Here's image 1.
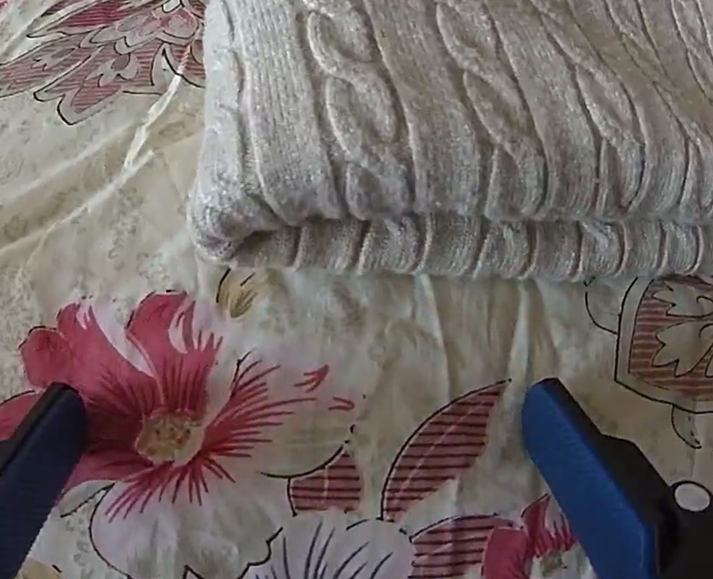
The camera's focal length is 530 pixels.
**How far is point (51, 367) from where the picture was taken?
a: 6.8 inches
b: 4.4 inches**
b

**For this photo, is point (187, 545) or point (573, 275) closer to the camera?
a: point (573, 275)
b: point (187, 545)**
b

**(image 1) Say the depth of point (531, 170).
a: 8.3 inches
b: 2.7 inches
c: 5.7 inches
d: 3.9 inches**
d

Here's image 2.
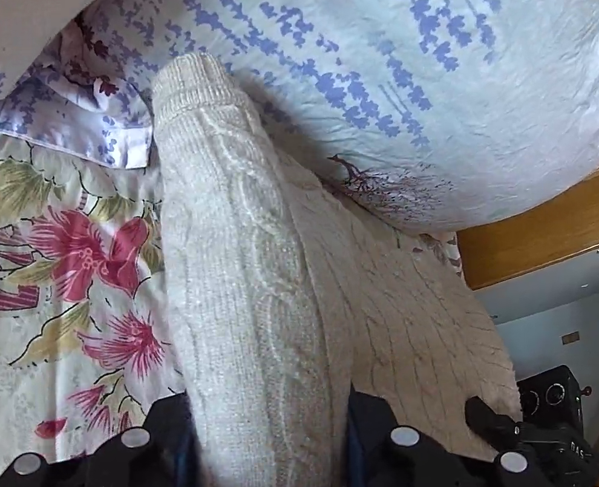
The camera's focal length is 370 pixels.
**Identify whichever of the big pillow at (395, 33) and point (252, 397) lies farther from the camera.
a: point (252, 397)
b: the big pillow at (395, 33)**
b

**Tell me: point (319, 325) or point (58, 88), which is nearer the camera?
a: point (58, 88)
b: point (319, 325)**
b

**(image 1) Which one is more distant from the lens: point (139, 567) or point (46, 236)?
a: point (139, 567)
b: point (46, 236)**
b

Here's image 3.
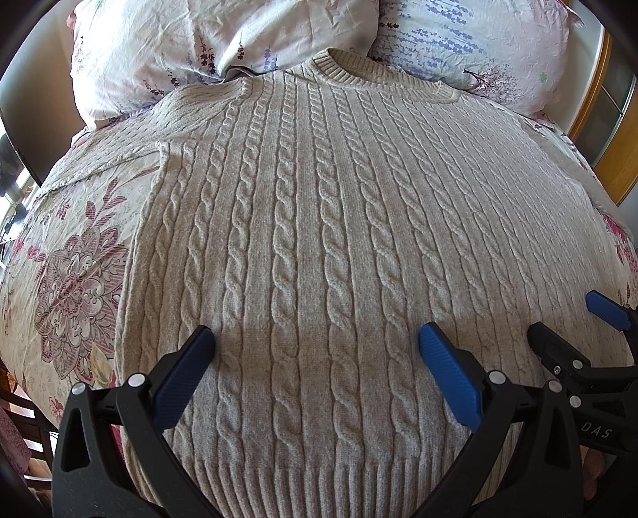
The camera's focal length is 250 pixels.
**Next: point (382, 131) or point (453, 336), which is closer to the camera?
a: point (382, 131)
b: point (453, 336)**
b

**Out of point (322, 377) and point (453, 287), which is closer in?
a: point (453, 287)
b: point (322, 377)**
b

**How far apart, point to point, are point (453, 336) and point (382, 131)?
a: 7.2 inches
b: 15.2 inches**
a

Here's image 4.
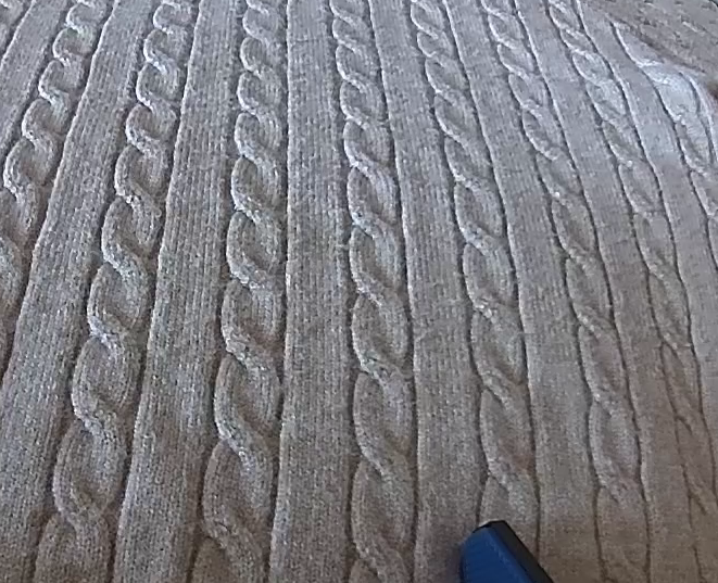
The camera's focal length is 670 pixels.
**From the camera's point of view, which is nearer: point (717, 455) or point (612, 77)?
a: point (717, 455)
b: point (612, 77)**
a

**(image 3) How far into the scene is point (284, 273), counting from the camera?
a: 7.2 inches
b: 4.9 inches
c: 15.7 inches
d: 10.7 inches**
b

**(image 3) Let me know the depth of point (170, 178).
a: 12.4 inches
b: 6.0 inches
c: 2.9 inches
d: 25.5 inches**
b

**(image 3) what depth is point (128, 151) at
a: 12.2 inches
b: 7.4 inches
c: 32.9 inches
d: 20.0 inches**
b

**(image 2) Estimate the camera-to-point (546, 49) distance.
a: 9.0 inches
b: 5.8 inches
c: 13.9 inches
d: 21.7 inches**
b

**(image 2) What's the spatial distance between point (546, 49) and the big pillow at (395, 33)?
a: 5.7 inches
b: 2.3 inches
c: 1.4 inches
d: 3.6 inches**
d

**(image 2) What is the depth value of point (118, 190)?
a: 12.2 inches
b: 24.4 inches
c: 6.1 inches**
c

